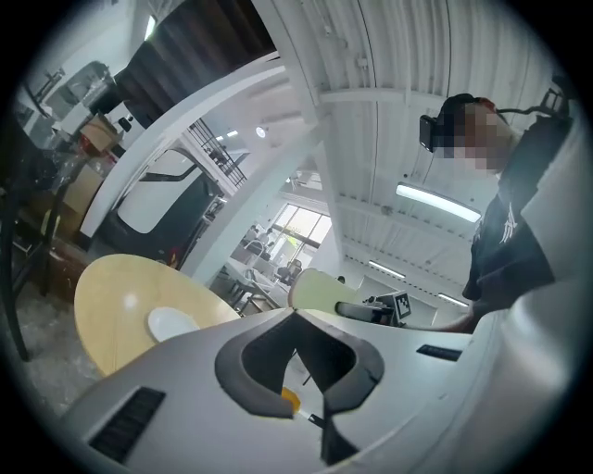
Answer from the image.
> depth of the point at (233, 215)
approximately 104.2 cm
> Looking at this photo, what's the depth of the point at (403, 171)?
approximately 151.6 cm
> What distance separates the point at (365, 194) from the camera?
approximately 232.1 cm
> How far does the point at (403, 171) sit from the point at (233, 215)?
approximately 212.3 cm
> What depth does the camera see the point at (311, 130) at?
approximately 134.4 cm
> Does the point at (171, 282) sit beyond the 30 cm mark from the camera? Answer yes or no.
yes
